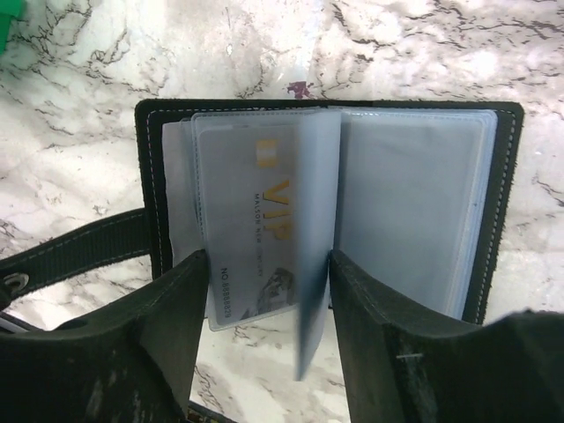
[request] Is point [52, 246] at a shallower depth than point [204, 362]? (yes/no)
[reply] yes
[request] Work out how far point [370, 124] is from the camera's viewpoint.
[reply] around 0.14 m
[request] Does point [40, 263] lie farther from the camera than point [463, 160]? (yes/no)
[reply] no
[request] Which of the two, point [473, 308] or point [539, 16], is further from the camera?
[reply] point [473, 308]
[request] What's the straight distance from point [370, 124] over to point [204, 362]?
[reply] around 0.18 m
